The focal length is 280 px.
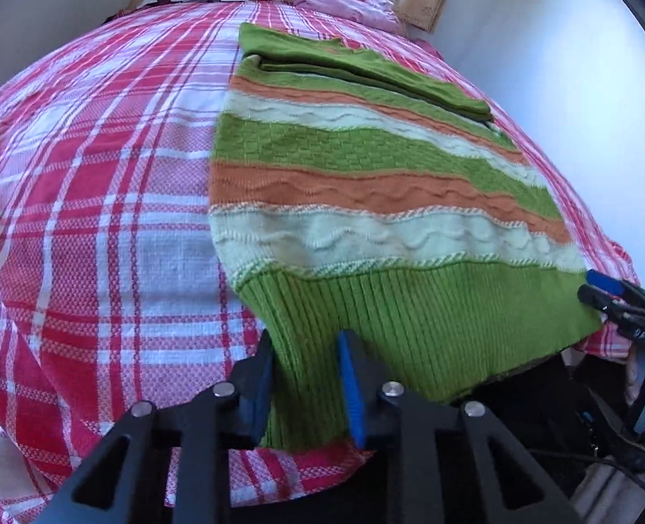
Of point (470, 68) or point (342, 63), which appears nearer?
point (342, 63)

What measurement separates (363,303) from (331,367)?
3.4cm

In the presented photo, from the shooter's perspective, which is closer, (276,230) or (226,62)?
(276,230)

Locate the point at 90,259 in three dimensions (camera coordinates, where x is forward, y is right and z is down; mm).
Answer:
(101, -116, -2)

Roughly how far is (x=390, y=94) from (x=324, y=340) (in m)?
0.286

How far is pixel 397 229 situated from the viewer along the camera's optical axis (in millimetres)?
155

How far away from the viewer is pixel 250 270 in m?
0.116

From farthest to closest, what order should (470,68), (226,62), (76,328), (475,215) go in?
1. (470,68)
2. (226,62)
3. (475,215)
4. (76,328)

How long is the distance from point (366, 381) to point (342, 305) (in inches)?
1.87

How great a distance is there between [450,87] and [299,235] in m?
0.490

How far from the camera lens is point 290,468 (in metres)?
0.104

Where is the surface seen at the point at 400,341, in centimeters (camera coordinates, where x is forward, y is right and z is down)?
(12.4, 3.8, 3.8)

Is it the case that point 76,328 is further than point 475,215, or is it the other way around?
point 475,215

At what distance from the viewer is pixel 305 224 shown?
139 mm

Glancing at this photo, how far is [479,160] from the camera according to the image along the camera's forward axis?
233 mm

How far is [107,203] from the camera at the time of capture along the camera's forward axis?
0.372ft

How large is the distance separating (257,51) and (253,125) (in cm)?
15.8

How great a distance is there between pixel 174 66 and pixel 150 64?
46mm

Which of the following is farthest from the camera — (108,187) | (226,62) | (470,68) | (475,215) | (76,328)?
(470,68)

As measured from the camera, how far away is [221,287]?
12.3 cm

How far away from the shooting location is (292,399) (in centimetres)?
10.2

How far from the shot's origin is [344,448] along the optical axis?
0.114 meters

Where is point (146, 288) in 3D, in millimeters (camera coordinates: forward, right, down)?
(110, -83, 12)
